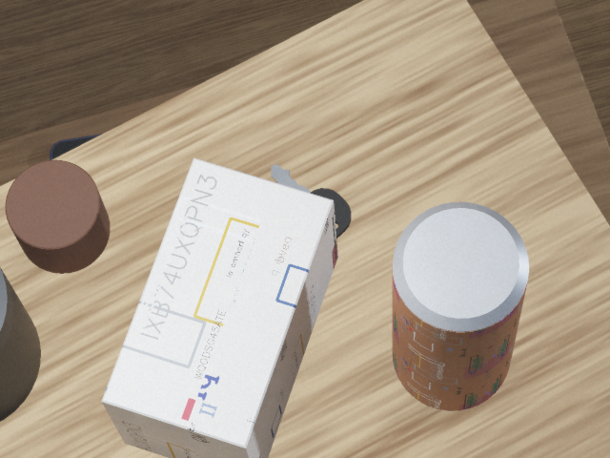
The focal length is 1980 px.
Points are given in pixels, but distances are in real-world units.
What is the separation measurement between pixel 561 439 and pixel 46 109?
1.368 meters

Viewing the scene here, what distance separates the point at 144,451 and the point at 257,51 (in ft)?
4.361

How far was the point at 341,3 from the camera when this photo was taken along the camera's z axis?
219.6 centimetres

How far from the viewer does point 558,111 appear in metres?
1.453

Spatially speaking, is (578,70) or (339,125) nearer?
(339,125)

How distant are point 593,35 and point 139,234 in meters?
1.329

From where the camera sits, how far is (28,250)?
89.4cm

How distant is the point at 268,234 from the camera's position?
32.84 inches

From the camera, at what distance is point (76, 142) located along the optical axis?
145.2 centimetres

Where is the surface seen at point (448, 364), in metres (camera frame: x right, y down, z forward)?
(0.058, 0.055, 0.809)

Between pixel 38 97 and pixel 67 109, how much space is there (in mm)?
35

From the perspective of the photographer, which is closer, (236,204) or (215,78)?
(236,204)

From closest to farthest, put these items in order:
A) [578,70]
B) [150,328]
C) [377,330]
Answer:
[150,328]
[377,330]
[578,70]

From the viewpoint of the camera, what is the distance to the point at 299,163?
36.49 inches

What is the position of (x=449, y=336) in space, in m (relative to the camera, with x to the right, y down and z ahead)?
(0.056, 0.042, 0.770)

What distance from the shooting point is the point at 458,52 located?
37.10 inches

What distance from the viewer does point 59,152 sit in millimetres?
1450

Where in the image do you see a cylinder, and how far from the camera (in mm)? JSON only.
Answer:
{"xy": [58, 217], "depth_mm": 885}
